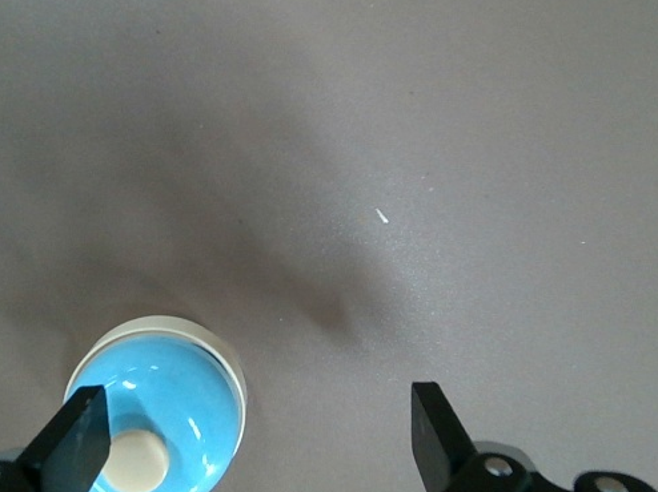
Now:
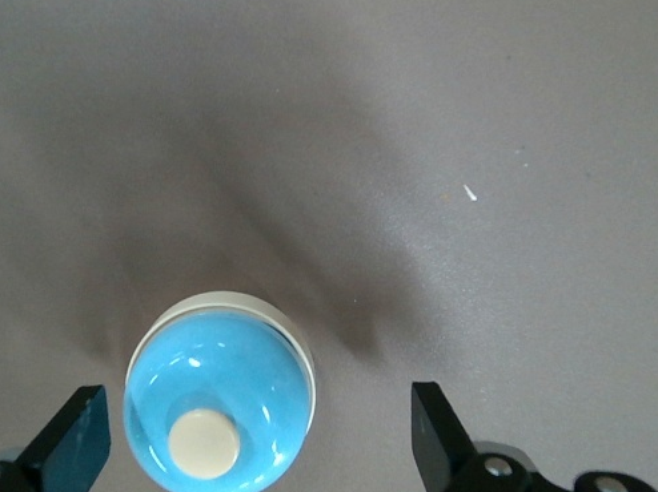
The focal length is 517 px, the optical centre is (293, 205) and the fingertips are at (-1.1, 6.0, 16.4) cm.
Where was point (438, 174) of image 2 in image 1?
[353, 199]
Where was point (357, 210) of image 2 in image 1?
[287, 232]
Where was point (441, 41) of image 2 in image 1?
[352, 78]
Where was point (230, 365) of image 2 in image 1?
[162, 387]
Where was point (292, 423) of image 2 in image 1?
[220, 437]
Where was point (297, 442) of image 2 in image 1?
[228, 452]
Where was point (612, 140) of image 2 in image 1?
[505, 164]
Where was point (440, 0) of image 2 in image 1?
[349, 41]
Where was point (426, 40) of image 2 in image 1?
[339, 77]
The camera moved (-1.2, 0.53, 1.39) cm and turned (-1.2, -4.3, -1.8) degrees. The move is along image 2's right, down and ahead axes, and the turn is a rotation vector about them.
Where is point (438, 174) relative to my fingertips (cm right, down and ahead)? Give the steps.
In image 1: (353, 199)
Lens distortion: small
With the camera's turn undone = (353, 199) rotated by (1.2, 4.3, 1.8) degrees = (393, 191)
Disparity in x = 393 - 438 = -45 px
Pixels from centre = 393 - 293 = 100 px
Depth = (focal length × move right - pixels from centre × move ahead) / disparity = (517 × (-1.2) - 100 × 1.39) / (-45) = (-620.4 - 139) / (-45) = -759.4 / (-45) = 16.9 cm
Right of the camera = (x - centre x) × depth / focal length = (438 - 293) × 16.9 / 517 = 4.7 cm
Down from the camera = (y - centre y) × depth / focal length = (174 - 205) × 16.9 / 517 = -1.0 cm
Offset = (right, down, depth) - fingertips = (4.7, -1.0, 16.9) - (-1.1, 6.0, 16.4) = (5.8, -7.0, 0.5) cm
Is that point where the fingertips would close? no
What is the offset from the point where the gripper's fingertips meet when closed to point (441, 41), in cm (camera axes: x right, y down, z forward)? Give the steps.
In image 1: (352, 78)
Lens distortion: small
With the camera's turn undone = (352, 78) rotated by (1.2, 4.3, 1.8) degrees = (396, 67)
Disparity in x = 396 - 441 = -45 px
Pixels from centre = 396 - 293 = 103 px
Depth = (focal length × move right - pixels from centre × move ahead) / disparity = (517 × (-1.2) - 103 × 1.39) / (-45) = (-620.4 - 143.17) / (-45) = -763.57 / (-45) = 17.0 cm
Right of the camera = (x - centre x) × depth / focal length = (441 - 293) × 17.0 / 517 = 4.9 cm
Down from the camera = (y - centre y) × depth / focal length = (41 - 205) × 17.0 / 517 = -5.4 cm
Offset = (right, down, depth) - fingertips = (4.9, -5.4, 17.0) - (-1.1, 6.0, 16.4) = (6.0, -11.4, 0.6) cm
Is that point where the fingertips would close? no
